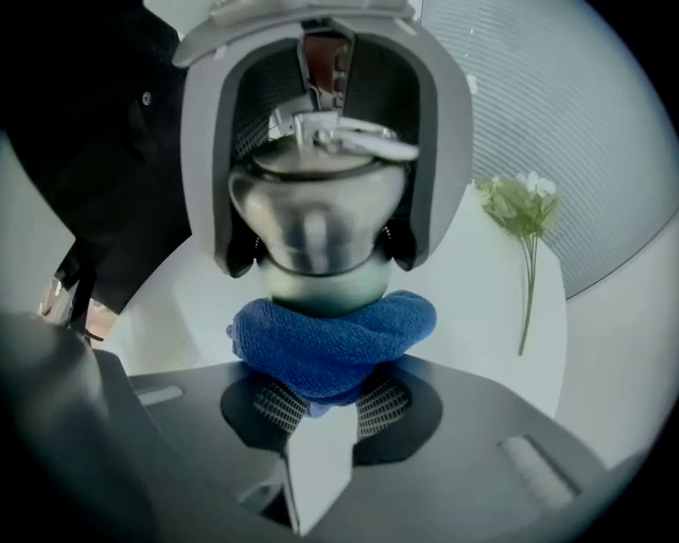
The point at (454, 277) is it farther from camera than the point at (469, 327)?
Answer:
Yep
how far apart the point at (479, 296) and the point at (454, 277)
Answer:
0.039 m
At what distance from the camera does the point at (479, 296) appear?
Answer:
0.155 m
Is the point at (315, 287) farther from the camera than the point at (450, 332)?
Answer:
Nope
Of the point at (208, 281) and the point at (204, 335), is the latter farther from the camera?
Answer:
Nope
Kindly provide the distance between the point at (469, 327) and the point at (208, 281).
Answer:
0.301 m
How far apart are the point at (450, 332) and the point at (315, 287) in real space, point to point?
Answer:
0.154 m
